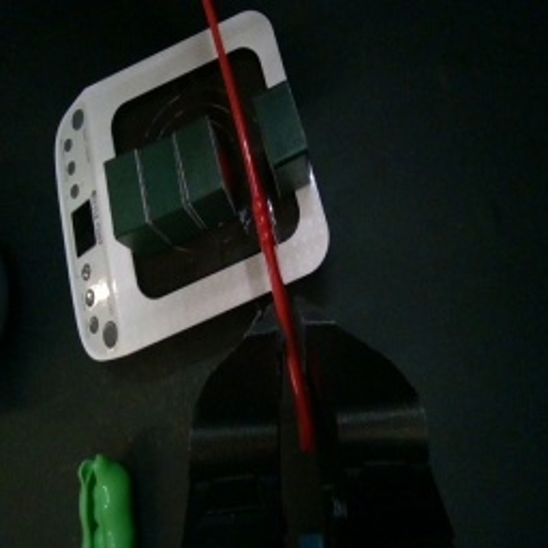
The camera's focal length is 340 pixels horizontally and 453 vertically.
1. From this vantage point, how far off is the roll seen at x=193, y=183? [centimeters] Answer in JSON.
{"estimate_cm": 18.7}
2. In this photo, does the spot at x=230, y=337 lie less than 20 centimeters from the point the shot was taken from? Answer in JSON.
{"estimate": false}
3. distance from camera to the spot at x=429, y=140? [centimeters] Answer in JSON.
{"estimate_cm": 24.4}
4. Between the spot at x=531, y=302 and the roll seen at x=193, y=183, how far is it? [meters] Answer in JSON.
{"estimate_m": 0.221}
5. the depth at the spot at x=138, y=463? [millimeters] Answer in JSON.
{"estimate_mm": 230}
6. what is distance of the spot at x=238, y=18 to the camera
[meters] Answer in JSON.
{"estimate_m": 0.239}
